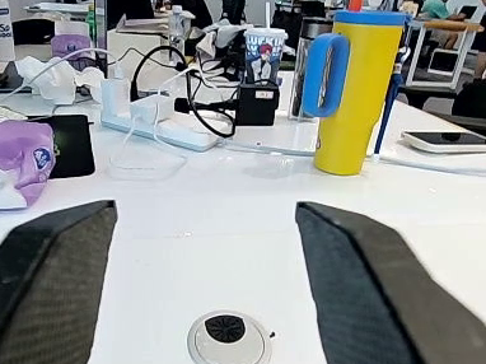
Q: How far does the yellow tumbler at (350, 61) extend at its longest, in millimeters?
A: 209 mm
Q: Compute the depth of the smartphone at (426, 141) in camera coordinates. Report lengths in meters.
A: 0.643 m
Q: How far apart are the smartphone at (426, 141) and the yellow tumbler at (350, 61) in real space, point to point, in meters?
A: 0.262 m
